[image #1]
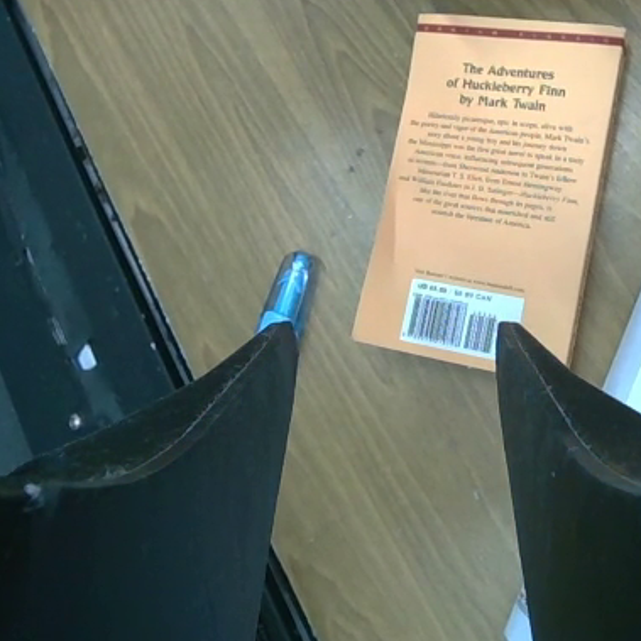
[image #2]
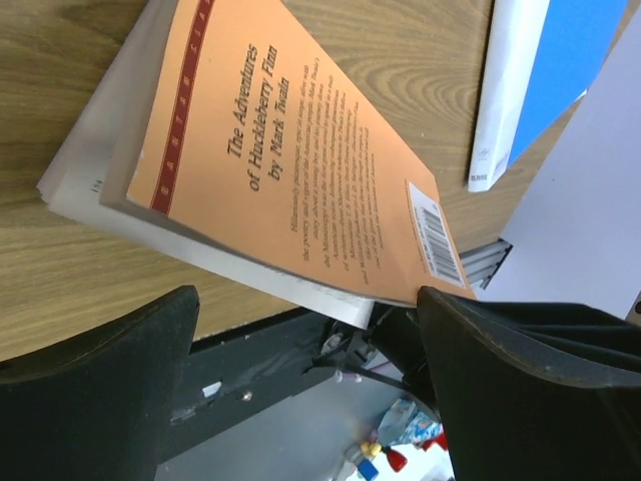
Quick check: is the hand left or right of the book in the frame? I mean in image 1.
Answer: Left
